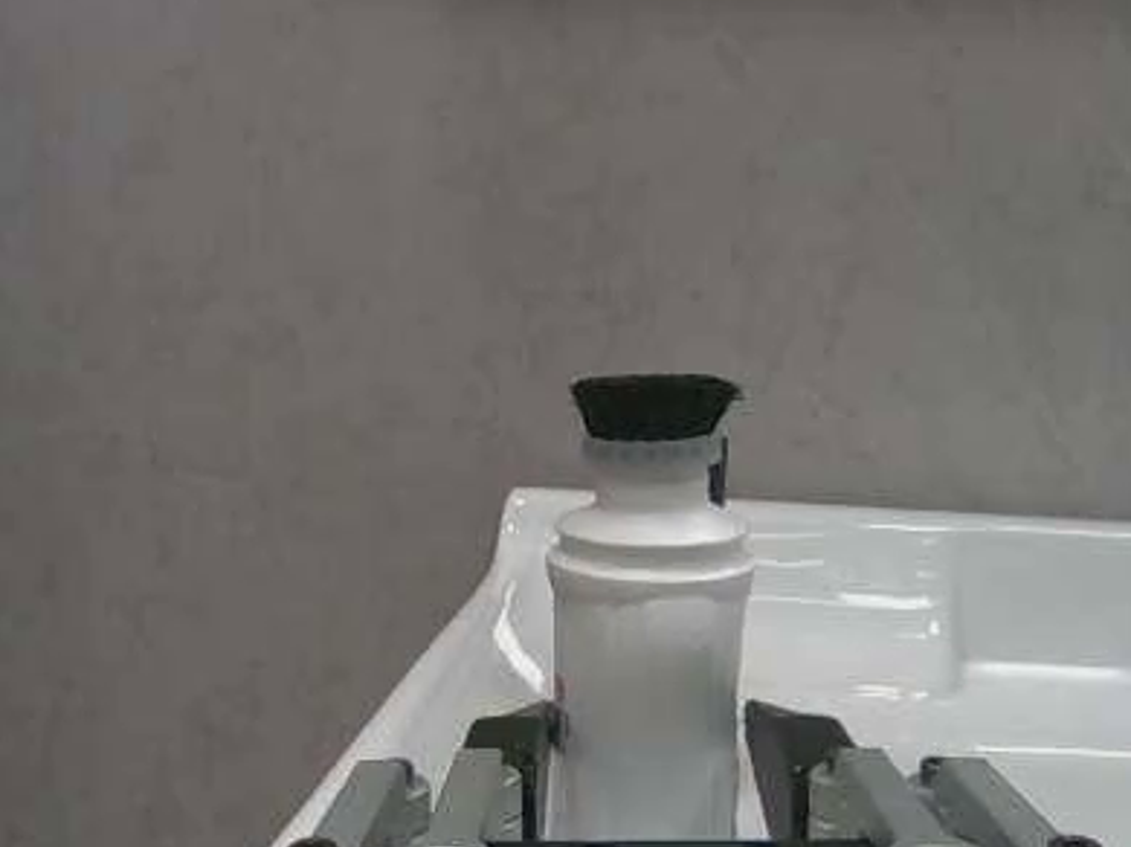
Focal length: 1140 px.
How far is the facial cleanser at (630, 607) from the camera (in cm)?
20.9
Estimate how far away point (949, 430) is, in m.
0.566
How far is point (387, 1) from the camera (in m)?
0.566
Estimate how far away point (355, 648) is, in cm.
61.9
